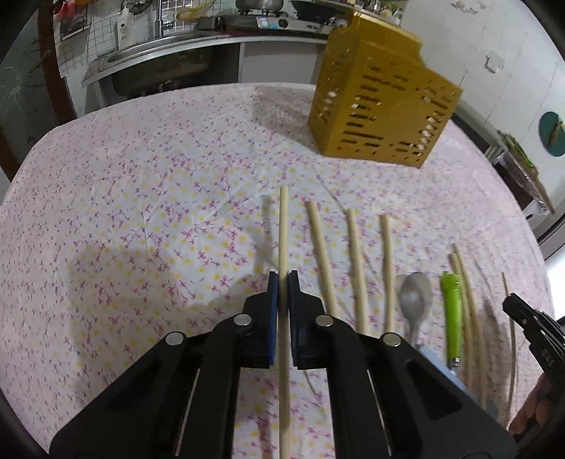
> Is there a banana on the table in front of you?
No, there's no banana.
> Distance from the yellow slotted utensil holder at (378, 113) to the floral cloth at (141, 197)? No need to be exact. Tell me briefly.
I'd say 233 millimetres.
> Check which of the green-handled utensil at (451, 311) and the yellow slotted utensil holder at (378, 113) is farther from the camera. Tell me briefly.
My answer is the yellow slotted utensil holder.
> camera to the surface at (249, 225) distance pls
No need to be exact. Tell me briefly.
Estimated at 161 millimetres.
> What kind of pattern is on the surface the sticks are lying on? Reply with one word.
Floral
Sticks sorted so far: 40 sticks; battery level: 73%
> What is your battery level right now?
My battery level is 73%.
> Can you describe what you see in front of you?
I see a table covered with a pale, small floral pattern, with several thin wooden sticks and a few utensils lying towards the right. A yellow, patterned block-like object stands at the far side, and my dark gripper fingers are in the foreground around one of the sticks. Behind the table there is a counter and a tiled wall.
> I need to know: is the surface at (190, 143) over 100 millimetres from the camera?
yes
